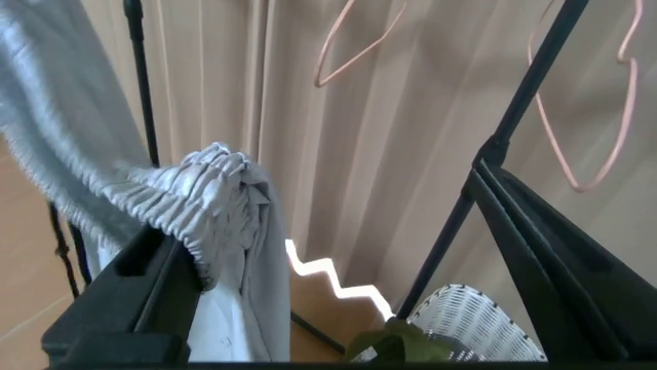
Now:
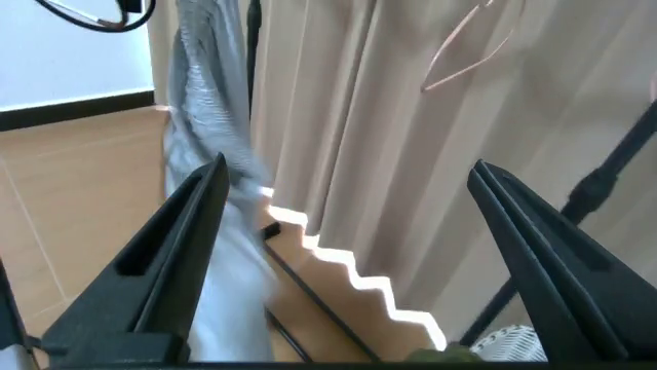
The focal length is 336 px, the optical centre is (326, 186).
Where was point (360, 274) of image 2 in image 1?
[302, 261]
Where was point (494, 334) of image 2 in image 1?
[428, 299]
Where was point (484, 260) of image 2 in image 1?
[414, 228]
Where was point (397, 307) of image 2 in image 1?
[342, 286]
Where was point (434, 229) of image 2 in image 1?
[365, 206]
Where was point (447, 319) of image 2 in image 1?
[390, 287]
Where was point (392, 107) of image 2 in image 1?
[305, 90]
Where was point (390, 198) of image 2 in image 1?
[318, 182]
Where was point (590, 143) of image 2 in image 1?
[489, 106]
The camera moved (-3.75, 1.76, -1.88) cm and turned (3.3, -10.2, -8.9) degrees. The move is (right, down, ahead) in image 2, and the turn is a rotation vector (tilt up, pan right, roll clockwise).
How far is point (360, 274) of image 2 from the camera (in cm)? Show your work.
Match in image 1: (302, 261)
Lens distortion: small
Corrected for the turn = (302, 261) rotated by (-3.3, 10.2, 8.9) degrees = (349, 282)
Disparity in x = 349 − 360 = -11 px
Pixels from centre = 349 − 326 = 23 px
Depth = (focal length × move right − pixels from centre × move ahead) ÷ disparity = (336 × (-3.75) − 23 × (-1.88)) ÷ (-11) = (-1260 − (-43.24)) ÷ (-11) = -1216.76 ÷ (-11) = 110.6 cm
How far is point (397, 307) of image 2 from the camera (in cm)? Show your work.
Match in image 1: (342, 286)
Lens distortion: small
Corrected for the turn = (342, 286) rotated by (-3.3, 10.2, 8.9) degrees = (386, 316)
Disparity in x = 386 − 397 = -11 px
Pixels from centre = 386 − 326 = 60 px
Depth = (focal length × move right − pixels from centre × move ahead) ÷ disparity = (336 × (-3.75) − 60 × (-1.88)) ÷ (-11) = (-1260 − (-112.8)) ÷ (-11) = -1147.2 ÷ (-11) = 104.3 cm
